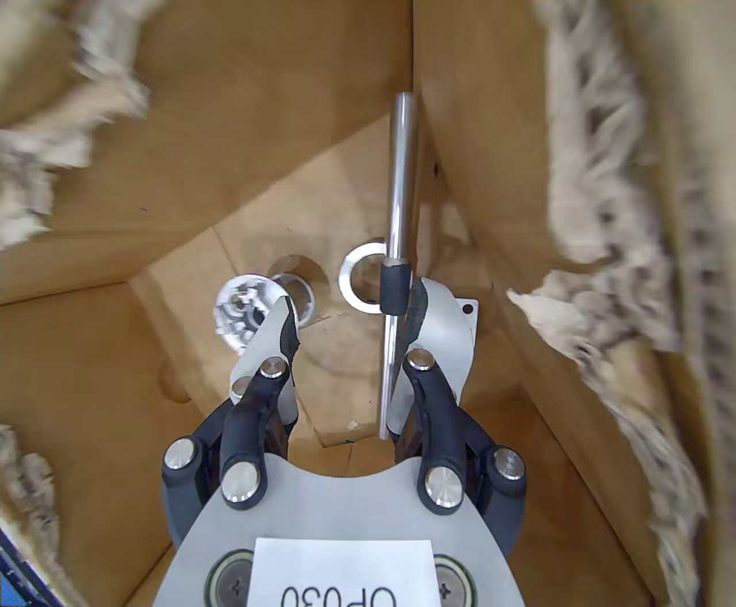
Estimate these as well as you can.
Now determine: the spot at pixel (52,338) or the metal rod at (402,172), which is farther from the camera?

spot at pixel (52,338)

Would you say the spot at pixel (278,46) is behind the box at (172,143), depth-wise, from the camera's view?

no

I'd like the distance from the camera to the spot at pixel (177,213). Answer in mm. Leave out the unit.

180

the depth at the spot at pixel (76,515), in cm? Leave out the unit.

16.2

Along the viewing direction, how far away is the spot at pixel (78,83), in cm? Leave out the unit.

6.9

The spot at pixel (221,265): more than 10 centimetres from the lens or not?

yes

